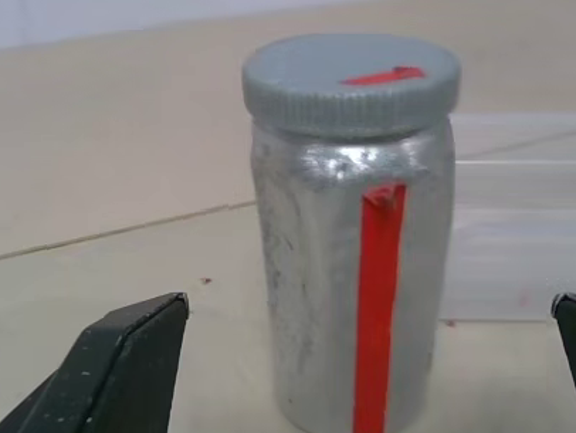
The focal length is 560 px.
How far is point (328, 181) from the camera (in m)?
0.12
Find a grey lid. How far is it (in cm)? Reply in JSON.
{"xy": [314, 85], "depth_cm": 11.7}
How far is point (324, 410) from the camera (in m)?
0.17
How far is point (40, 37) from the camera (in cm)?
56.7
